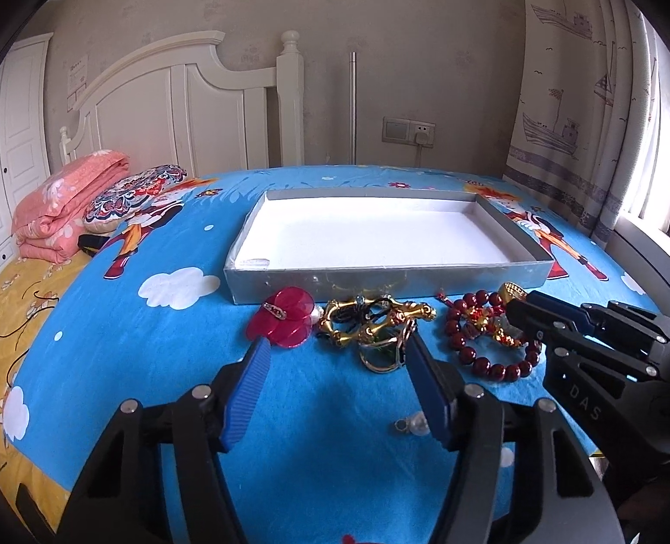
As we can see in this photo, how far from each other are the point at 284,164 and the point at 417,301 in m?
0.777

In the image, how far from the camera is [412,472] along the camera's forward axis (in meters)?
0.100

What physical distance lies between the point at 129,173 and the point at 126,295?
108.2cm

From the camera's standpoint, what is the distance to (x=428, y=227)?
302 mm

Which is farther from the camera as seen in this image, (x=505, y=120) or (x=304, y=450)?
(x=505, y=120)

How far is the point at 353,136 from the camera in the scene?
2.450 feet

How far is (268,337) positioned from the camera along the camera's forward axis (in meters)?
0.154

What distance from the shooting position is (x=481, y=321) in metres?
0.155

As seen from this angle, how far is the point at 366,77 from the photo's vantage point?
2.288 ft

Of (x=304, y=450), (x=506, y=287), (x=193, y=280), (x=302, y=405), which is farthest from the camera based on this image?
(x=193, y=280)

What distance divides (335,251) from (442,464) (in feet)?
0.664

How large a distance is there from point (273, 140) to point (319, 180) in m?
0.502

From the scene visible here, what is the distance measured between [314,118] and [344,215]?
0.667 metres

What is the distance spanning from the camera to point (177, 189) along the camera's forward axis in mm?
436

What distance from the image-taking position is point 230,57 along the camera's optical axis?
0.671 m

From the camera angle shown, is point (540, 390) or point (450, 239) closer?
point (540, 390)

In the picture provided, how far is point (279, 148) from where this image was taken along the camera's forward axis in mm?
842

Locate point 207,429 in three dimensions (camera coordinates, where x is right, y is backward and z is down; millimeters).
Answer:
(-37, -61, 45)

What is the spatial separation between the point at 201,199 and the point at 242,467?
40.7 centimetres

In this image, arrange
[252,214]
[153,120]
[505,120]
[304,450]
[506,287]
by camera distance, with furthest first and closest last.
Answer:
[153,120] > [505,120] > [252,214] > [506,287] > [304,450]

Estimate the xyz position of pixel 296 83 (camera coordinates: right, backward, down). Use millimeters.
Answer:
(-123, -673, -588)

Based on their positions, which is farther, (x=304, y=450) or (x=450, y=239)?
(x=450, y=239)

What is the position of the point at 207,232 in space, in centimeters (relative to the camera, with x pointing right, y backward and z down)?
(-15.6, -30.0, -4.8)
